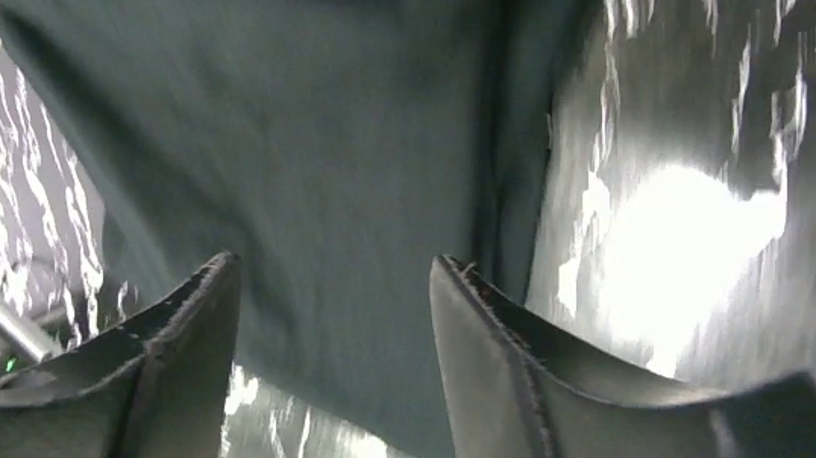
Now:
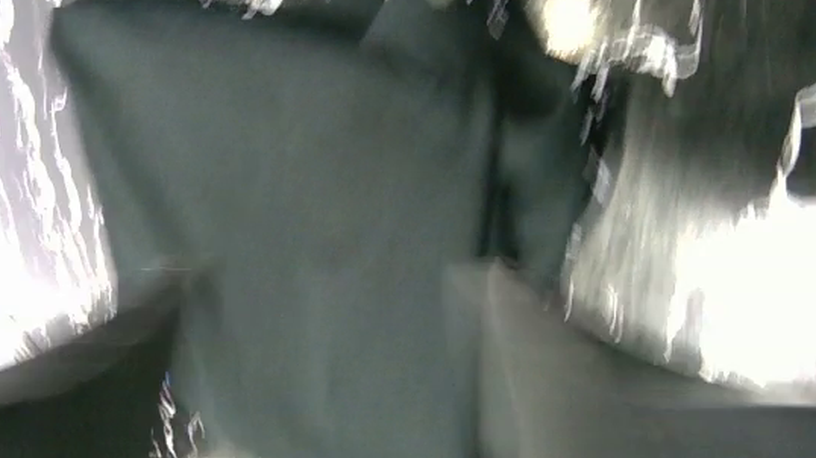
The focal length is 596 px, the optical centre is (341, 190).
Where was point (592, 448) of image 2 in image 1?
on the gripper
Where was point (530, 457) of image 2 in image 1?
on the gripper
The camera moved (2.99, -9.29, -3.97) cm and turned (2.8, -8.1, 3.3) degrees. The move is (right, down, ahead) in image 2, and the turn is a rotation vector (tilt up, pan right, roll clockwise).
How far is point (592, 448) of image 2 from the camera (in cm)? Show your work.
Same point in image 1: it moves with the camera, so can't triangulate
Estimated depth ≈ 6.2 cm
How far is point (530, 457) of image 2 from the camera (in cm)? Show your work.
Same point in image 1: it moves with the camera, so can't triangulate
Estimated depth ≈ 8.2 cm
